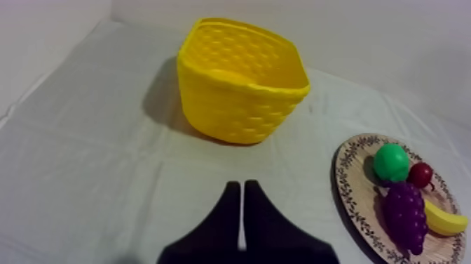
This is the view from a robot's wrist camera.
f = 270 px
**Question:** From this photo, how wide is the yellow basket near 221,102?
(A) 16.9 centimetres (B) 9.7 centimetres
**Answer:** (A)

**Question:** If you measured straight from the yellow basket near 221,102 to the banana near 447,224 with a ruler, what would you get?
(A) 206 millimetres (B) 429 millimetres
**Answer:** (B)

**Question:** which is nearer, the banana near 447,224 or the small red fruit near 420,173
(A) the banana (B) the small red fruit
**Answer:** (A)

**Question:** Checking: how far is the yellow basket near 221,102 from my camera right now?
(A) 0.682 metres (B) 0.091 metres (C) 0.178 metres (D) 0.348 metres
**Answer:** (D)

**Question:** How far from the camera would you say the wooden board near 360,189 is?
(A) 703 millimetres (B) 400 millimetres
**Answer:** (B)

